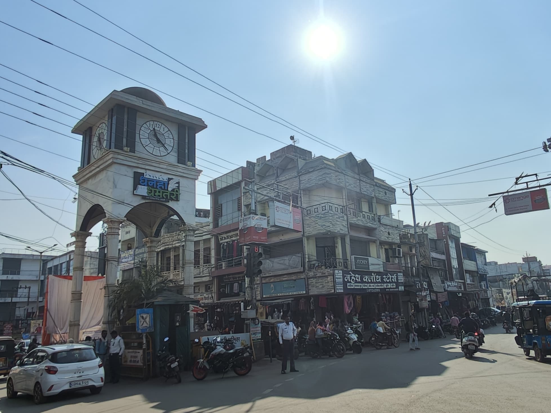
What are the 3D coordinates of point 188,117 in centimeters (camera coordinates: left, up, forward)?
(433, 449, 2152)

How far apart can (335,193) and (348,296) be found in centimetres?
757

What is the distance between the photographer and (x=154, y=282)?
69.4 ft

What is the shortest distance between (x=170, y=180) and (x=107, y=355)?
8.53 m

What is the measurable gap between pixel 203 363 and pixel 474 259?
1942 inches

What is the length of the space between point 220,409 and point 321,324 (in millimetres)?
14669

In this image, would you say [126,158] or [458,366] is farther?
[126,158]

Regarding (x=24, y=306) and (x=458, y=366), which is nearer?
(x=458, y=366)

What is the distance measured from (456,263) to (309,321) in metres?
27.1

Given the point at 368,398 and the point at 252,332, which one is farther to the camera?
the point at 252,332

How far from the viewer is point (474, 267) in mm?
51784

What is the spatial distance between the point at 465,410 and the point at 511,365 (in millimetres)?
6700

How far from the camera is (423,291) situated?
32.7 meters

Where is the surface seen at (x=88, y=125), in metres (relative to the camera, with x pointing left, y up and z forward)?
(9.13, 4.02, 21.50)

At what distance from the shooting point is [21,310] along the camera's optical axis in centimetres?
5856

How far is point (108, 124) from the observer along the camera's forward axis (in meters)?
19.6

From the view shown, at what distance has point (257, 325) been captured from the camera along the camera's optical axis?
17.7 meters

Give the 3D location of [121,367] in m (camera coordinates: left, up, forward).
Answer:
(5.22, -5.55, 14.87)

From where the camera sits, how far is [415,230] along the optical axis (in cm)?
3096

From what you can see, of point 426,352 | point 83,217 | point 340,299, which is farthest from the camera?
point 340,299

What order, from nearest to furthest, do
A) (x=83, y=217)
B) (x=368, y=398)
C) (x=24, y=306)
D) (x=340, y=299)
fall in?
(x=368, y=398)
(x=83, y=217)
(x=340, y=299)
(x=24, y=306)

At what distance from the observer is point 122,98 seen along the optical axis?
1915cm

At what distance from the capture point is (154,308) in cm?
1472
